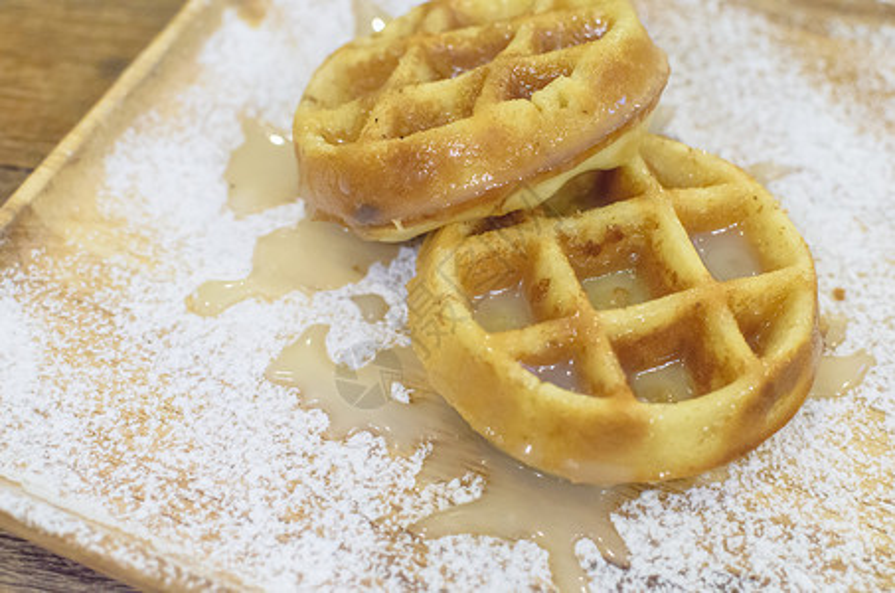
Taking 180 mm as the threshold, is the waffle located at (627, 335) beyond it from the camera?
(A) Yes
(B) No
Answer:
A
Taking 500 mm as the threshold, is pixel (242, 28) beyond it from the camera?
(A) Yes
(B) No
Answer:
B
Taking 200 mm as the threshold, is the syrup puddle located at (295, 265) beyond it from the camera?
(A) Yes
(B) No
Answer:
A
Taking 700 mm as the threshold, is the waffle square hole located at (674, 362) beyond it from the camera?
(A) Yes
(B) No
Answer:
B
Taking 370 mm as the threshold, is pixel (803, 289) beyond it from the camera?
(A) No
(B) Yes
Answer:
A
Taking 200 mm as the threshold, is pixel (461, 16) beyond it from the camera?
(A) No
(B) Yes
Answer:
B
